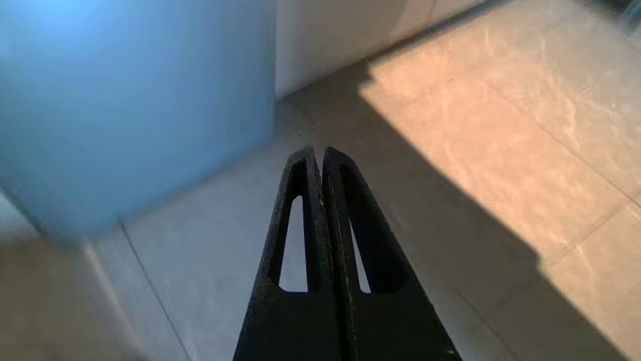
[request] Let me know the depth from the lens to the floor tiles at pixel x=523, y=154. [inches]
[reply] around 50.2 inches
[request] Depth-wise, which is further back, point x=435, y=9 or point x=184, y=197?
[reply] point x=435, y=9
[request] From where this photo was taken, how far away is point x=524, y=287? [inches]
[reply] around 42.0 inches
